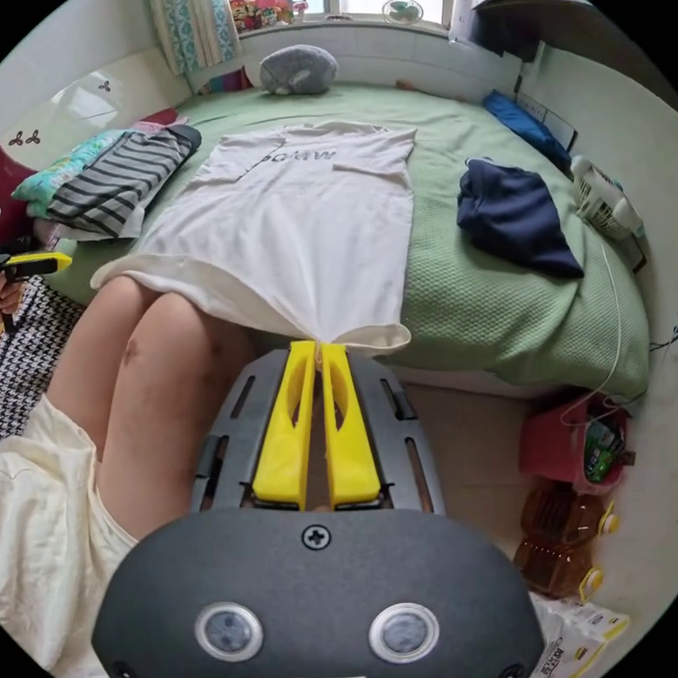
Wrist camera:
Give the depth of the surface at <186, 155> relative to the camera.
Approx. 51.0 cm.
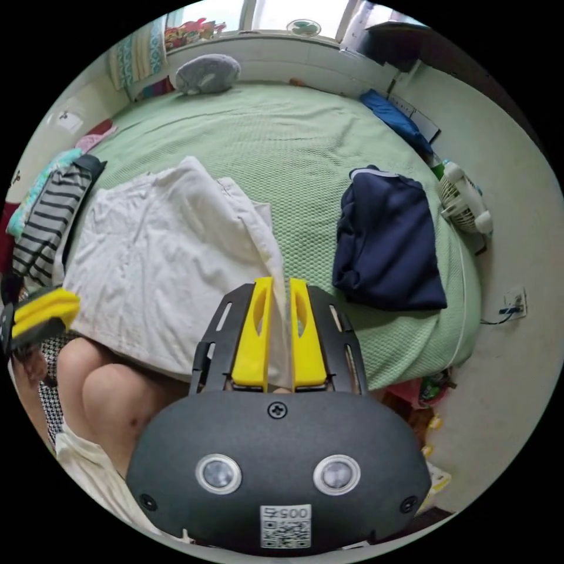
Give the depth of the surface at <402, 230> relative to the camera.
Approx. 26.8 cm.
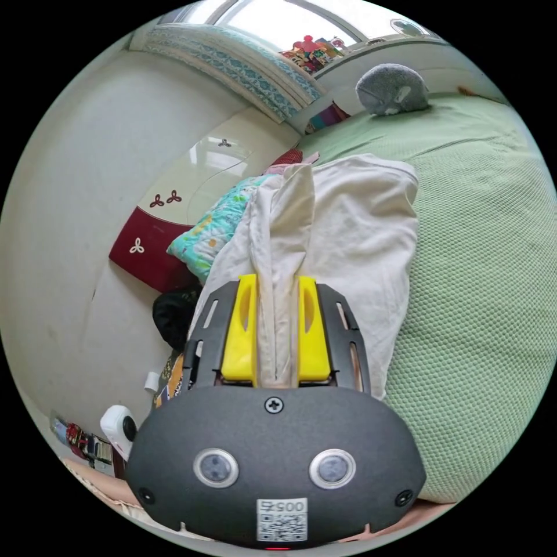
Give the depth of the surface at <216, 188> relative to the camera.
Approx. 91.6 cm.
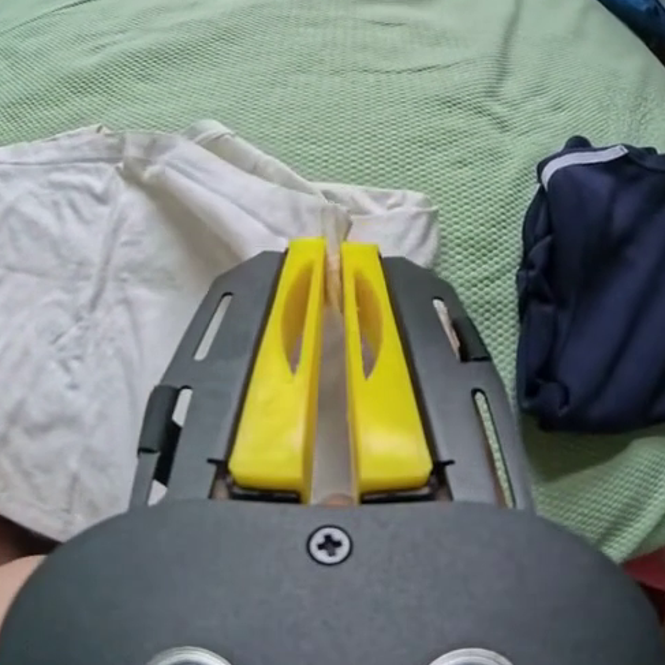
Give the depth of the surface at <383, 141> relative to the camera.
Approx. 36.6 cm.
